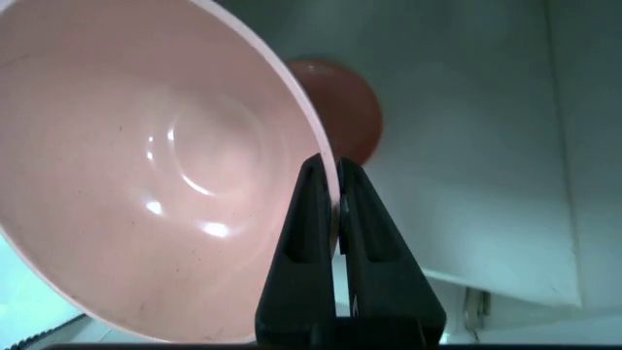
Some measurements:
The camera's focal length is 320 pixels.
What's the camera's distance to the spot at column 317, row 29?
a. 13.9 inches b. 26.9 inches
a. 13.9 inches
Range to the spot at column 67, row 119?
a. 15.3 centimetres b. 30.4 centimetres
a. 15.3 centimetres
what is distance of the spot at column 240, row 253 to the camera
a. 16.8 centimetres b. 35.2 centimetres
a. 16.8 centimetres
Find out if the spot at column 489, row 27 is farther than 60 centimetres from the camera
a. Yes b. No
b. No
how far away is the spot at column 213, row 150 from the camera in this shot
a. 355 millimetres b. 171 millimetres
b. 171 millimetres
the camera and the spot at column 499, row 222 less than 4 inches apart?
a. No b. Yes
a. No
